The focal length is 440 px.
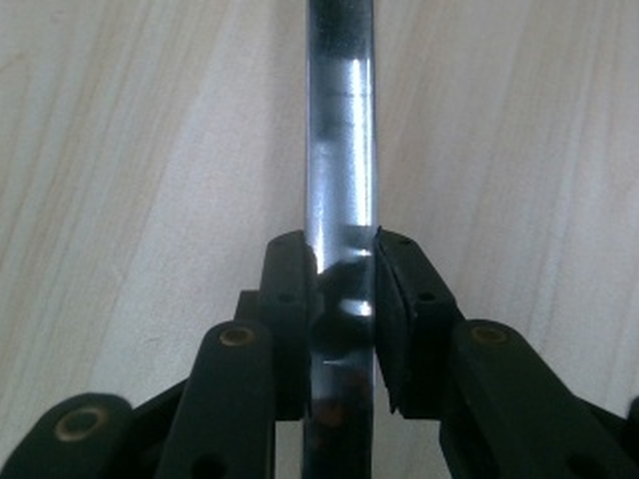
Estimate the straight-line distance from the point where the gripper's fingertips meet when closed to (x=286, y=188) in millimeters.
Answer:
25

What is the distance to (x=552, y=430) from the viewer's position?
5.2 centimetres

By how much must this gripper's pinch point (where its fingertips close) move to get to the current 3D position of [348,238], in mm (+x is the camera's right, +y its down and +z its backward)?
(2, -8, 24)

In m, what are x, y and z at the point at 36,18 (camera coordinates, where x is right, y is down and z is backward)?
(-0.079, -0.062, -0.117)

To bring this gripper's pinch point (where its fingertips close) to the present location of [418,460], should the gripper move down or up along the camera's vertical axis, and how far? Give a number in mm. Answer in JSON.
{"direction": "down", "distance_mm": 47}

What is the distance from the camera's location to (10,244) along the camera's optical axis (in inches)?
4.34

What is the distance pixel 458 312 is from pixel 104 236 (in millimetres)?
90

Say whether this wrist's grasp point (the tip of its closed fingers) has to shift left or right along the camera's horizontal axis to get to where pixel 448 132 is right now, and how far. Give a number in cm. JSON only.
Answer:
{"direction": "right", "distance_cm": 3.2}

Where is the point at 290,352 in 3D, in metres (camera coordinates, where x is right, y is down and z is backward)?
(-0.005, 0.019, -0.072)

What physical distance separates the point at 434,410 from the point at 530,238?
6.5cm

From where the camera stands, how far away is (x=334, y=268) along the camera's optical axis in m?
0.088

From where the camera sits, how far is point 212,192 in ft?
0.380

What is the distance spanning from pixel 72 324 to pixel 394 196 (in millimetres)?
92

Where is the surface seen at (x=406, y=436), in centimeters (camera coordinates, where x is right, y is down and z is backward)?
(2.1, 4.7, -10.4)

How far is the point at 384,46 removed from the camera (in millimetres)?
124

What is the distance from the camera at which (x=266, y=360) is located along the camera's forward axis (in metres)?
0.064

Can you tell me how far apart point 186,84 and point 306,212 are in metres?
0.055

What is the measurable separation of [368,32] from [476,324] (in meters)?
0.063

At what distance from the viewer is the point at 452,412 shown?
71 mm

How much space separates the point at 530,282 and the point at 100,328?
0.378 feet

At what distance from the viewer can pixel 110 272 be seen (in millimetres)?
112

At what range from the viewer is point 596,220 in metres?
0.123
